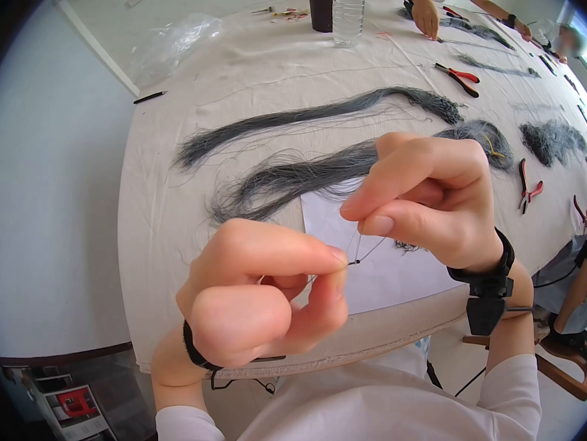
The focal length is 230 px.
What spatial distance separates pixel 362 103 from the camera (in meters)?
0.331

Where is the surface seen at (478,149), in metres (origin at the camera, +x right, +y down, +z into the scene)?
(0.093, -0.037, 0.081)

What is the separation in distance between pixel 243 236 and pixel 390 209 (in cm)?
5.9

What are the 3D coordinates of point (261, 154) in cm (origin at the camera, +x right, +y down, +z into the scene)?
(-5.0, -10.2, 33.7)

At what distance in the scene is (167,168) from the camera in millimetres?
355

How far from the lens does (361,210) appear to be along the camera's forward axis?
0.290 feet

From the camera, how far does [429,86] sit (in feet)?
1.094

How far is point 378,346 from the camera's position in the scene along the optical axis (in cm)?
24.5

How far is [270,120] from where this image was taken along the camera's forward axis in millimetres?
350

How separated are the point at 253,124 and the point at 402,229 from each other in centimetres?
33.1

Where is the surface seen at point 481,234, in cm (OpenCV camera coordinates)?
(10.2, 0.8, 9.0)

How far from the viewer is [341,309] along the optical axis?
3.75 inches

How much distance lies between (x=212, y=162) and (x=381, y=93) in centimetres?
31.8

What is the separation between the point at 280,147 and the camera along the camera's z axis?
13.27 inches

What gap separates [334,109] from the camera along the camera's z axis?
0.334 meters
